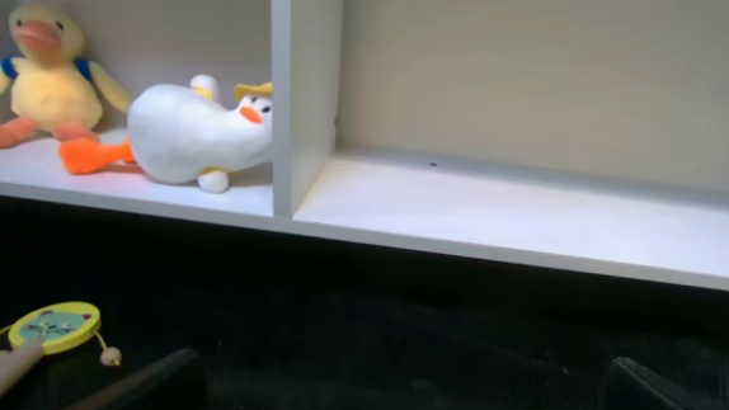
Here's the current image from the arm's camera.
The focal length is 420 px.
If I wanted my jaws lined up with the yellow duck @ (52, 78), how far would I slide sideways? Reply in plain English.
About 318 millimeters left, I think.
Gripper-frame vertical error to the yellow duck @ (52, 78)? Reply in plain English.
Move 23 millimeters up.
does the tool need to go right to center on the white plush duck @ (198, 141)
Return a boolean.
false
How much more must the gripper move forward for its fingers to be level with the white plush duck @ (198, 141)? Reply in plain English.
Around 229 millimeters to go.
Compute the distance along the gripper's forward axis from the finger tips to the yellow duck @ (52, 78). Reply in plain English.
312 millimeters from the fingertips.
